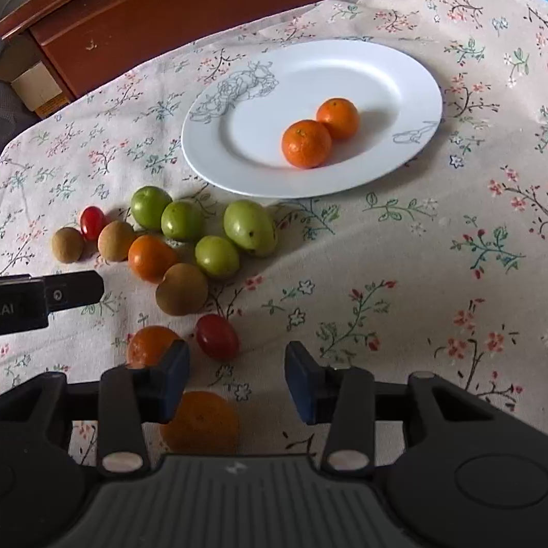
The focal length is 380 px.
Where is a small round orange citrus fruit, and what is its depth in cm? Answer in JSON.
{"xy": [306, 140], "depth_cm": 22.7}
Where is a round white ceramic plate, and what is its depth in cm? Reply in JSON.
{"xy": [235, 126], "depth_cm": 30.0}
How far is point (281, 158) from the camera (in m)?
0.260
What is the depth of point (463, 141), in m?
0.212
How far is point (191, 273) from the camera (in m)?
0.210
